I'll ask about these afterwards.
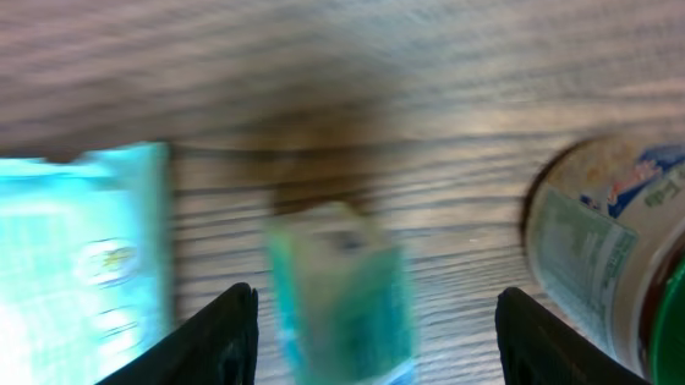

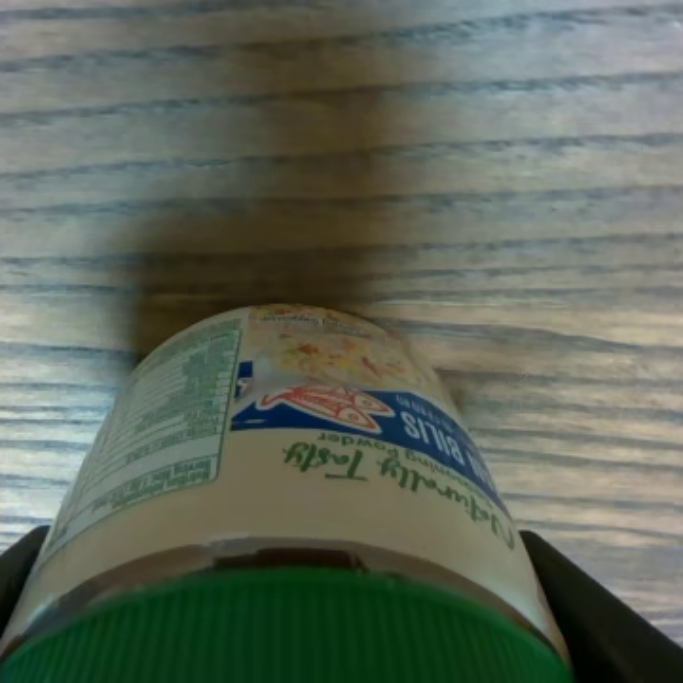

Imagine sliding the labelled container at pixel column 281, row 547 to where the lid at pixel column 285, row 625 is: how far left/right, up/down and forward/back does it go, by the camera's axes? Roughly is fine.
1 mm to the right, 5 mm down, 5 mm back.

